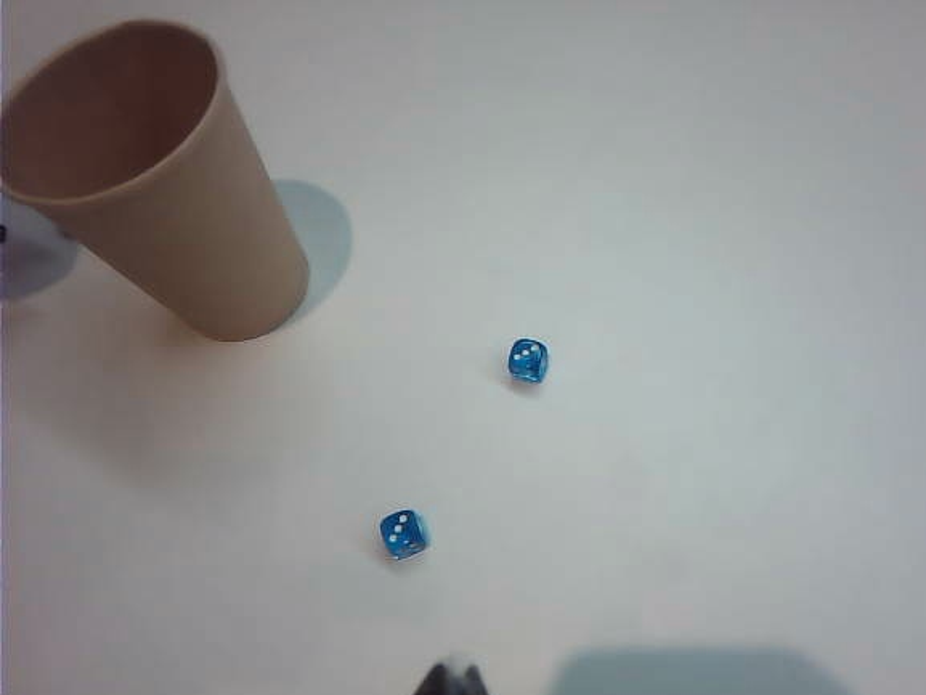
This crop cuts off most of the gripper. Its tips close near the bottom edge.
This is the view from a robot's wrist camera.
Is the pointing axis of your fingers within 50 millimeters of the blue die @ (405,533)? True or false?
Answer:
false
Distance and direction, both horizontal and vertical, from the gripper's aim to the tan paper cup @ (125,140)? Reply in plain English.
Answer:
136 millimeters to the left and 19 millimeters up to line up with the tan paper cup @ (125,140).
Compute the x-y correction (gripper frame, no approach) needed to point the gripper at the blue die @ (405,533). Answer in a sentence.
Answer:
In gripper coordinates, pointing the fingers straight at the blue die @ (405,533) calls for a shift of 31 millimeters to the left and 80 millimeters down.
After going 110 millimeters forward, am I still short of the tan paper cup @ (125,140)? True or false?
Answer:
true
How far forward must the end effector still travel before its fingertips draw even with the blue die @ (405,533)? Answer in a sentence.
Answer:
The blue die @ (405,533) is 110 millimeters ahead.
